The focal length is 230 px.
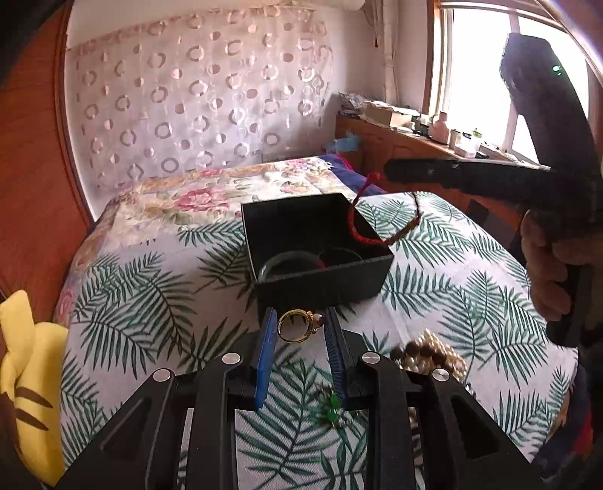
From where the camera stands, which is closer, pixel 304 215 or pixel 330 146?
pixel 304 215

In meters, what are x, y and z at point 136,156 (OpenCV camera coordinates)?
(-1.385, -0.842, 1.453)

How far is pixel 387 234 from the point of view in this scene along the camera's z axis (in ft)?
1.05

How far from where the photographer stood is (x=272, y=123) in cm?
179.9

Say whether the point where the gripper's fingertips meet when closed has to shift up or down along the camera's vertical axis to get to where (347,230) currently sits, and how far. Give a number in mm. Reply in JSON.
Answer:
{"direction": "up", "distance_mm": 67}

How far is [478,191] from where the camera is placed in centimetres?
7.7

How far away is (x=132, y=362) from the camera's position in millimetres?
161

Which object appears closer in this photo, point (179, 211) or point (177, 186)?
point (179, 211)

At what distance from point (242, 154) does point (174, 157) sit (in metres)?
0.61

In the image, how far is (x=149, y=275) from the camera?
246 millimetres

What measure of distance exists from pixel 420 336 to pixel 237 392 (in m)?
0.19

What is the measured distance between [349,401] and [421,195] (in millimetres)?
474

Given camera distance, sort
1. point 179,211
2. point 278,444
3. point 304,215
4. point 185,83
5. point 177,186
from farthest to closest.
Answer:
point 185,83 > point 177,186 > point 179,211 > point 304,215 > point 278,444

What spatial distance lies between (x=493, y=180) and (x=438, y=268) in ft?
0.75

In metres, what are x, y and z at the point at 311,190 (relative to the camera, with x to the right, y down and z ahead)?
(0.047, -0.312, 1.071)

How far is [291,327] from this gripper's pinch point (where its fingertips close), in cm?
8.3

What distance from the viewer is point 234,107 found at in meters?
1.59

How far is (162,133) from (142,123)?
214 millimetres

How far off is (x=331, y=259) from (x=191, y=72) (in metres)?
1.97

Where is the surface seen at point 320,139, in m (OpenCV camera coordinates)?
(0.183, -1.129, 2.034)

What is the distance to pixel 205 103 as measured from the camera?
146.4 cm

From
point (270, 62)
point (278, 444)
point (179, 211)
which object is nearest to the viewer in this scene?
point (278, 444)

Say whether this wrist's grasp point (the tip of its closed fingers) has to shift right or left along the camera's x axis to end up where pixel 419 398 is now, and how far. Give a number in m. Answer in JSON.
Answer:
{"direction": "right", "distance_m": 0.041}

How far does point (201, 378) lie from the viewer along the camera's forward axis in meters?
0.06

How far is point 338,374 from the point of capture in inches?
3.03

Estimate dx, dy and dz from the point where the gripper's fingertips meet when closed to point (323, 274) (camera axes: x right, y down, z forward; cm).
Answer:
(1.9, -2.0, 5.6)
